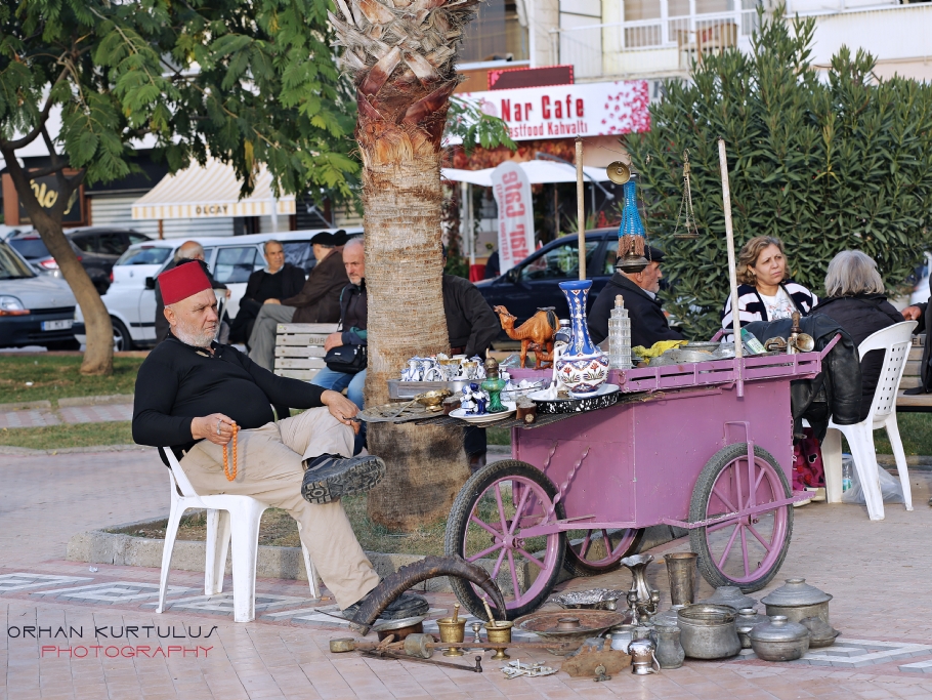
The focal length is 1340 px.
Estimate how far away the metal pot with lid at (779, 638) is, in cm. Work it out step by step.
Endpoints: (749, 637), (809, 637)
Real span ≈ 23.3 cm
Apparent span = 809 − 749 = 60 px
Depth = focal length × real span ÷ apparent span = 1340 × 23.3 ÷ 60 = 520.4 cm
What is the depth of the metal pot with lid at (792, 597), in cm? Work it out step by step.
Endpoints: (761, 599), (828, 610)
Real span ≈ 27.8 cm
Apparent span = √((828 − 761)² + (610 − 599)²) = 68 px
Depth = focal length × real span ÷ apparent span = 1340 × 27.8 ÷ 68 = 547.8 cm
